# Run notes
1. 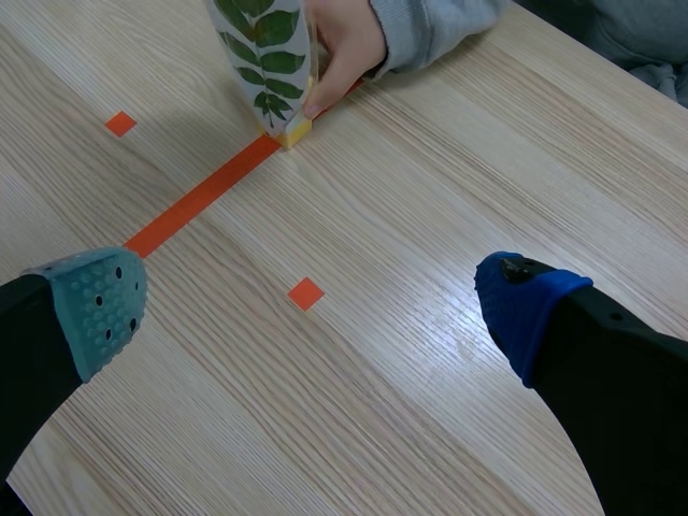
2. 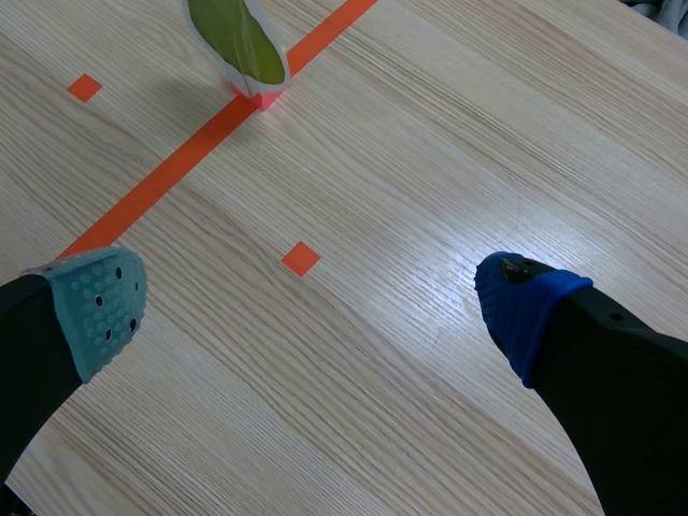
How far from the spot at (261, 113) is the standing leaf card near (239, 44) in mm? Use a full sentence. Between the standing leaf card near (239, 44) and the spot at (261, 113), the distance is 61 millimeters.
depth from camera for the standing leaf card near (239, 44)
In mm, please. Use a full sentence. As far as I can tell, the standing leaf card near (239, 44) is 273 millimeters from the camera.
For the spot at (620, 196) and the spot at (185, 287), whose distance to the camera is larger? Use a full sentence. From the camera's viewpoint, the farther of the spot at (620, 196) and the spot at (185, 287) is the spot at (620, 196).
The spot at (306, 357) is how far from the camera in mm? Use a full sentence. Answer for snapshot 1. The range from the camera to the spot at (306, 357) is 294 millimeters.
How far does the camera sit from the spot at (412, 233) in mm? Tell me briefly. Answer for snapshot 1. The spot at (412, 233) sits 338 millimeters from the camera.
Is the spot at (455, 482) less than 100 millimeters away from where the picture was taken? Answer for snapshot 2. No
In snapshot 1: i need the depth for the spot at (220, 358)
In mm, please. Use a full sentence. From where the picture was taken, the spot at (220, 358) is about 289 millimeters away.
